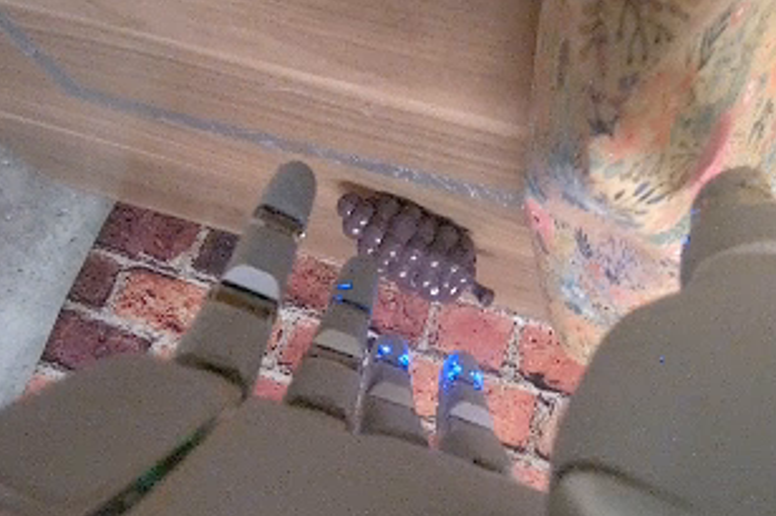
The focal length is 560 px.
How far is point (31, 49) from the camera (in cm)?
38.4
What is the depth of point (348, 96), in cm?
32.6
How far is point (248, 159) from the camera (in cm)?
45.3
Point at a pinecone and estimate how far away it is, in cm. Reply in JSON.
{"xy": [416, 245], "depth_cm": 42.1}
